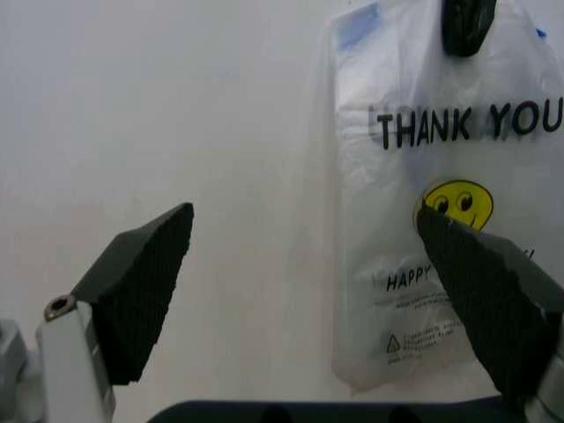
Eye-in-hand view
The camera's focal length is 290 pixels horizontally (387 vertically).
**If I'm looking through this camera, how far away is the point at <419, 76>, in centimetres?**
approximately 31.5 centimeters

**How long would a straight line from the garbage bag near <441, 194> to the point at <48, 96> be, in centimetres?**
approximately 44.4 centimeters

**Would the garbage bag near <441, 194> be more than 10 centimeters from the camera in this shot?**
yes

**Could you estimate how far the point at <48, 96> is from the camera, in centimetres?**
approximately 29.4 centimeters

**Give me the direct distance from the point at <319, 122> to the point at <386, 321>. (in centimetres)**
approximately 19.8 centimeters

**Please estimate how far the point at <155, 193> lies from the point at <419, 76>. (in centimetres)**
approximately 31.2 centimeters

